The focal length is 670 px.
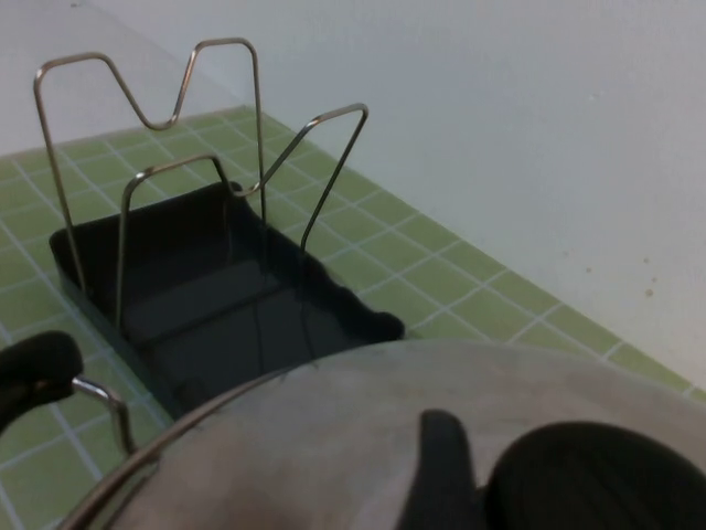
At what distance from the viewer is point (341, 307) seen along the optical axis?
1.513ft

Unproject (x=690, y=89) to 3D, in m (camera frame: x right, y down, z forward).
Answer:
(0.195, -0.109, 0.389)

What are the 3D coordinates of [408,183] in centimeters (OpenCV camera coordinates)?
(5.1, -8.4, 58.6)

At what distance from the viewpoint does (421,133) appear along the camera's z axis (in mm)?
554

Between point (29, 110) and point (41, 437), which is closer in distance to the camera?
point (41, 437)

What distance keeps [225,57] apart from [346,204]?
27.5 cm

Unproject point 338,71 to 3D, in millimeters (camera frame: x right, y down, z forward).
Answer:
(-12, -188, 607)

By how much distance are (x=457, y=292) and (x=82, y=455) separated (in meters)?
0.270

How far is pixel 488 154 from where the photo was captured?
51.1cm

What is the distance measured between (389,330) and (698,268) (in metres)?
0.201

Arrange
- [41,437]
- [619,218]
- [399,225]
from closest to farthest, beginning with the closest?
1. [41,437]
2. [619,218]
3. [399,225]

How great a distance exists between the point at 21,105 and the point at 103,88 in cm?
8.7

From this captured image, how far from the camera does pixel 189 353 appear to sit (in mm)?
417

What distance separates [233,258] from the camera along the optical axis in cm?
50.4

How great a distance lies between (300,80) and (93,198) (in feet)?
0.743

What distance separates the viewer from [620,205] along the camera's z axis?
449mm

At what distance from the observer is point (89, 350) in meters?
0.415

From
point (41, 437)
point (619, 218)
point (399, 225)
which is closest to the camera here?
point (41, 437)

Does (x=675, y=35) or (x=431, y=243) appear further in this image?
(x=431, y=243)

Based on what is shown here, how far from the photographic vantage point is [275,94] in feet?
2.270

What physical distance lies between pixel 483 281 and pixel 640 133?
0.148 m

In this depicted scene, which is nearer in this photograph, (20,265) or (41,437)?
(41,437)

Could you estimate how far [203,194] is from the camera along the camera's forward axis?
0.517 metres
